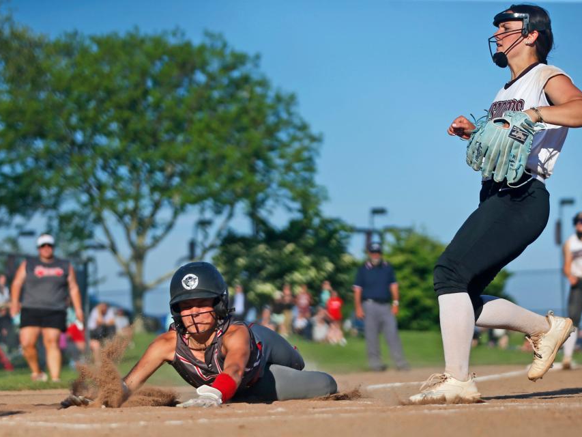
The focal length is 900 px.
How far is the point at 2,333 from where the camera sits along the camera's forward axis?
49.3 feet

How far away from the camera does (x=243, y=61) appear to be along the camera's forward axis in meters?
48.2

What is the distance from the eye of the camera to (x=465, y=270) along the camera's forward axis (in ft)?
17.6

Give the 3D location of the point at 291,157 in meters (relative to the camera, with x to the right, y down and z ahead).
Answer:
(0.04, -3.25, 48.12)

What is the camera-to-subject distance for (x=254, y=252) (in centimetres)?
4825

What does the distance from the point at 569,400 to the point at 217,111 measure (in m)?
41.8

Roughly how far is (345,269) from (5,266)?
3495 centimetres

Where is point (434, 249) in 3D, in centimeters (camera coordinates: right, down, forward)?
(601, 130, 3790)

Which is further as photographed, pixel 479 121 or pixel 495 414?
pixel 479 121

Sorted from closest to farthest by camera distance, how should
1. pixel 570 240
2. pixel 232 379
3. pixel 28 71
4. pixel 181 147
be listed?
pixel 232 379 → pixel 570 240 → pixel 28 71 → pixel 181 147

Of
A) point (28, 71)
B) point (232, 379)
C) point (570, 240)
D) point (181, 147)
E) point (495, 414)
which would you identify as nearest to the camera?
point (495, 414)

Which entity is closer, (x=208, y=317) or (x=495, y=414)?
(x=495, y=414)

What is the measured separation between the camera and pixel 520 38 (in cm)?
566

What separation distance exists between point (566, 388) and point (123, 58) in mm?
40840

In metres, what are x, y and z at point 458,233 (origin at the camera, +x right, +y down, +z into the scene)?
(1.02, 0.09, 5.47)

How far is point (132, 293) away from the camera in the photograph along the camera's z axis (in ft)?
149

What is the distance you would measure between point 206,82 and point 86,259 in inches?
1198

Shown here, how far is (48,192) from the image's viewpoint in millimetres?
46389

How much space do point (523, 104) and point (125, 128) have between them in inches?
1629

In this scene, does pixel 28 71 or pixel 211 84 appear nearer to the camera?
pixel 28 71

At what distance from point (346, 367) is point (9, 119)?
1316 inches

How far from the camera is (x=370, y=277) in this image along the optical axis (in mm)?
15194

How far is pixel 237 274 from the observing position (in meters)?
47.8
